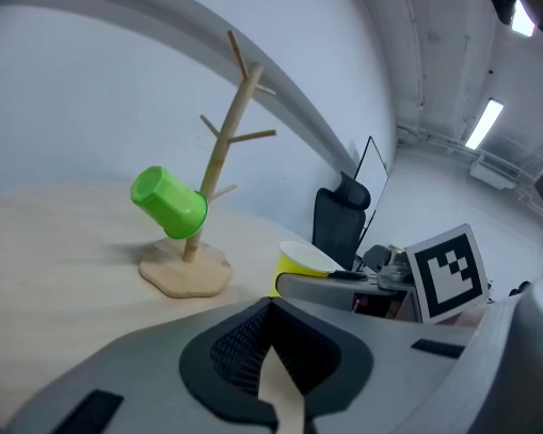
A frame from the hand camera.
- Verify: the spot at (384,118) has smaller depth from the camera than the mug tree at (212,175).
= No
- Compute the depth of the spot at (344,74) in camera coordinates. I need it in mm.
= 948
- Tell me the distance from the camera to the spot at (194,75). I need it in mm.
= 530
